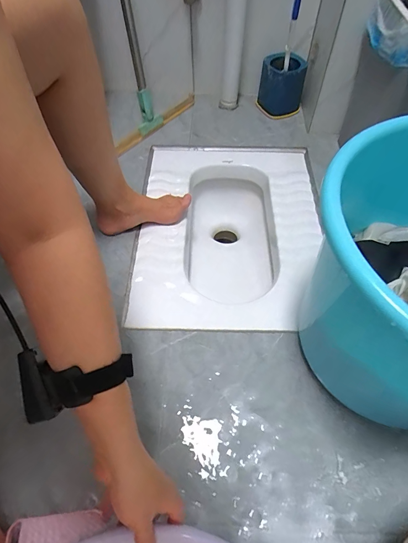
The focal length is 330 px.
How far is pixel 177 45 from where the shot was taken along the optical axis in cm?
91.6

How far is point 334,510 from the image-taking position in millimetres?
444

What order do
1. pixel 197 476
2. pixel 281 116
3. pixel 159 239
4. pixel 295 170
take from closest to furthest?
pixel 197 476
pixel 159 239
pixel 295 170
pixel 281 116

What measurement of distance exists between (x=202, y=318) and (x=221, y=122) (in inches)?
25.98

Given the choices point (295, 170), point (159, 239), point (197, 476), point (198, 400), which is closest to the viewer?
point (197, 476)

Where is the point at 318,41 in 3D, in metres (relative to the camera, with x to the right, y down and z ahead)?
(0.310, -0.623, 0.885)

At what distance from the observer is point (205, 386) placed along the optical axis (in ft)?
1.766

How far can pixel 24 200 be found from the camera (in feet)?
0.804

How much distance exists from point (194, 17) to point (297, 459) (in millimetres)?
1088

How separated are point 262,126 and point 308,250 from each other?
0.473 m

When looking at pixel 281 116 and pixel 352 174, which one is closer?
pixel 352 174

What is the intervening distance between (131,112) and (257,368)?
83.6 centimetres

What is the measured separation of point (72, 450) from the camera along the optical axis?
19.98 inches

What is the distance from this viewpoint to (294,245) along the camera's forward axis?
0.704m

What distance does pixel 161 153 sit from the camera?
0.905 metres

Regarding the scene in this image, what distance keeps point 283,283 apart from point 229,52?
0.704 meters

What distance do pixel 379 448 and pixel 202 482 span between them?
10.49 inches

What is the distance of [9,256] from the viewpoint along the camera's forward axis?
0.276m

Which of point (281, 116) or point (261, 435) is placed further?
point (281, 116)

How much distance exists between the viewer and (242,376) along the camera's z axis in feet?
1.792

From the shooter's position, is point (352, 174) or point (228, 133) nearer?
point (352, 174)

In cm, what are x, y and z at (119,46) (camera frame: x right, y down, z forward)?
(-23.4, -62.6, 90.9)

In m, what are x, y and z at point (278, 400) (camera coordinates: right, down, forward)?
(0.118, 0.205, 0.519)
